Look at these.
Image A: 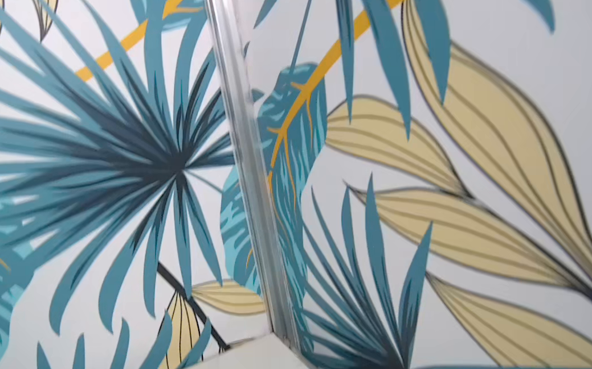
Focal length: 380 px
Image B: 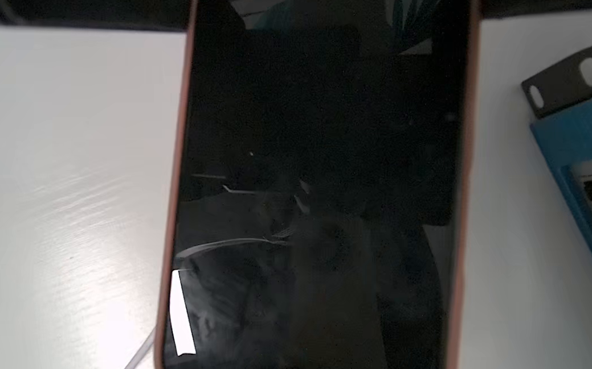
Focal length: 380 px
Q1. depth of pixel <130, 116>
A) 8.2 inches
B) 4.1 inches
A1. A)

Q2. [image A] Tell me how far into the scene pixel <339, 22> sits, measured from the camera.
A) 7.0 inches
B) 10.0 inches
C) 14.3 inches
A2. C)

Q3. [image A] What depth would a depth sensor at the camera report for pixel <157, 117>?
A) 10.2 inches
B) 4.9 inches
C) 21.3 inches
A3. C)

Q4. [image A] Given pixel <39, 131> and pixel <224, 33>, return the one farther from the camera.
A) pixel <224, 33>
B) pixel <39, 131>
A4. A)

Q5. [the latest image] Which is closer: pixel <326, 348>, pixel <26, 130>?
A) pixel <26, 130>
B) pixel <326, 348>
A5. B)

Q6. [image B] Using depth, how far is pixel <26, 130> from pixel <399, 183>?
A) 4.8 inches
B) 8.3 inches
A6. B)

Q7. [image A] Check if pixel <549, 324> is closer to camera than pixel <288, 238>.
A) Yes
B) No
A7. A)

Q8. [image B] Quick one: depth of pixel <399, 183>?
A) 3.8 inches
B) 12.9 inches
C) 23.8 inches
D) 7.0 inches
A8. A)

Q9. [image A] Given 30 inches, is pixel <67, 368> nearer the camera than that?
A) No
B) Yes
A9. B)

